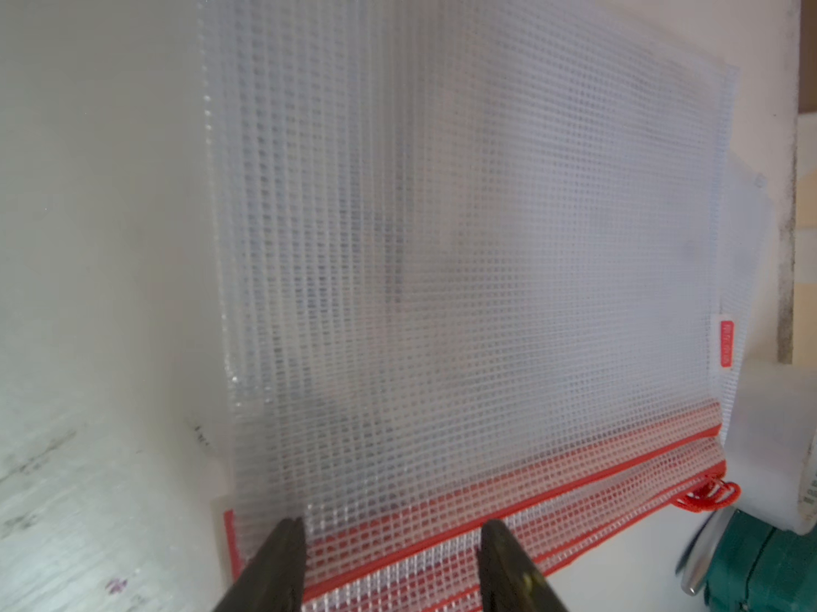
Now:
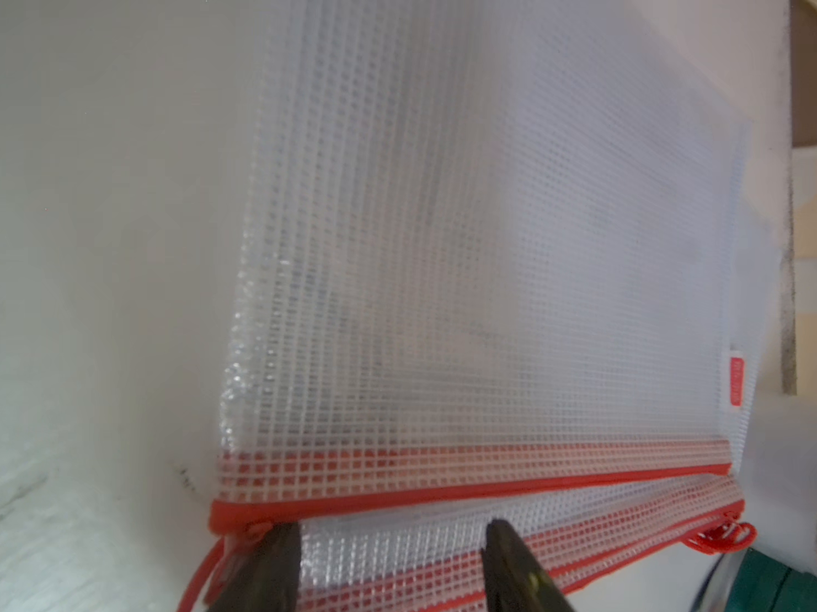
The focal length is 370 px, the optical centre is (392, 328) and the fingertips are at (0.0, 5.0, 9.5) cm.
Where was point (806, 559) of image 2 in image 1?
[789, 518]
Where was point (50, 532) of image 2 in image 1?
[81, 480]
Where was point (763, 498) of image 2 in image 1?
[749, 463]
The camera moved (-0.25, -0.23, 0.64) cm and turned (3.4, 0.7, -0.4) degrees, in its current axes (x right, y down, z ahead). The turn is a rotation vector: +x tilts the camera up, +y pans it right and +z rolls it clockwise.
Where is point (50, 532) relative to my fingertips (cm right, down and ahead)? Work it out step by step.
In image 1: (81, 480)
Lens distortion: small
Corrected for the turn = (81, 480) rotated by (-3.4, -0.7, 0.4) degrees = (64, 506)
Parallax in y = 506 - 532 = -26 px
Pixels from centre = 506 - 328 = 178 px
Depth = (focal length * move down - pixels from centre * move ahead) / parallax = (370 * (-0.23) - 178 * 0.64) / (-26) = (-85.1 - 113.92) / (-26) = -199.02 / (-26) = 7.7 cm
Right of the camera ~ -7.1 cm
Down from the camera ~ 4.0 cm
Offset = (right, down, depth) - fingertips = (-7.1, 4.0, 7.7) - (0.0, 5.0, 9.5) = (-7.1, -1.0, -1.8) cm
Between the fingers? no
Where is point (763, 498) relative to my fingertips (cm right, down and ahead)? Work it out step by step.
In image 1: (749, 463)
Lens distortion: small
Corrected for the turn = (749, 463) rotated by (-3.4, -0.7, 0.4) degrees = (748, 489)
Parallax in x = 748 - 763 = -15 px
Pixels from centre = 748 - 392 = 356 px
Depth = (focal length * move right - pixels from centre * move ahead) / parallax = (370 * (-0.25) - 356 * 0.64) / (-15) = (-92.5 - 227.84) / (-15) = -320.34 / (-15) = 21.4 cm
Right of the camera ~ 21.5 cm
Down from the camera ~ 9.2 cm
Offset = (right, down, depth) - fingertips = (21.5, 9.2, 21.4) - (0.0, 5.0, 9.5) = (21.5, 4.2, 11.9) cm
Between the fingers? no
